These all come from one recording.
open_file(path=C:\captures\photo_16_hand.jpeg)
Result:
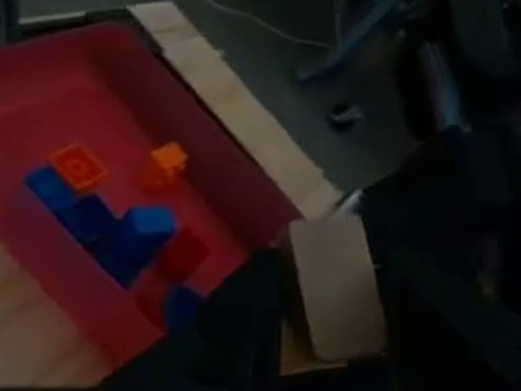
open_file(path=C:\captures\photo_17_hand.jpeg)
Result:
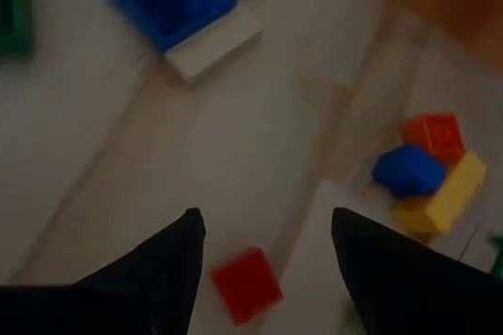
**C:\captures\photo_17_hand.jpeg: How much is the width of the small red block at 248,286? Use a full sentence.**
The breadth of the small red block at 248,286 is about 3.1 cm.

